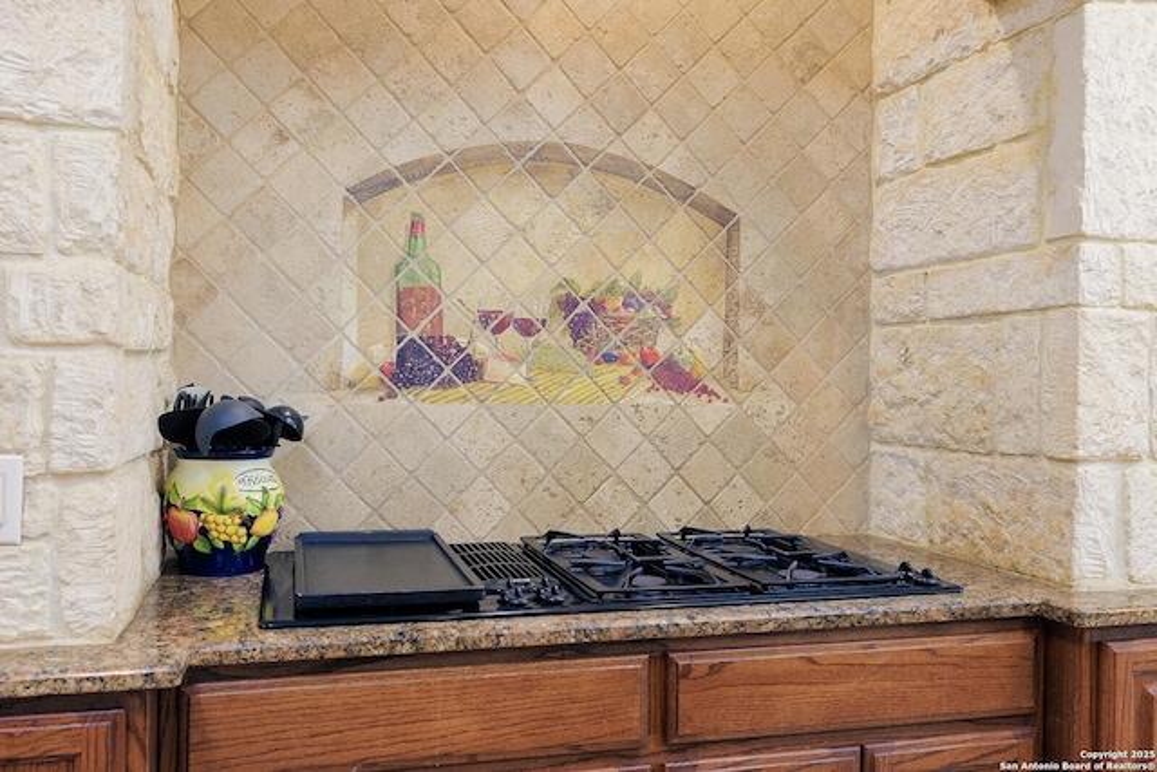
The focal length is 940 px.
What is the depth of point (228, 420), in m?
1.692
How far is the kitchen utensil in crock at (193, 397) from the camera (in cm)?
183.0
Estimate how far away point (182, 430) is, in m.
1.711
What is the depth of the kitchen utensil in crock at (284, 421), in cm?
183.4
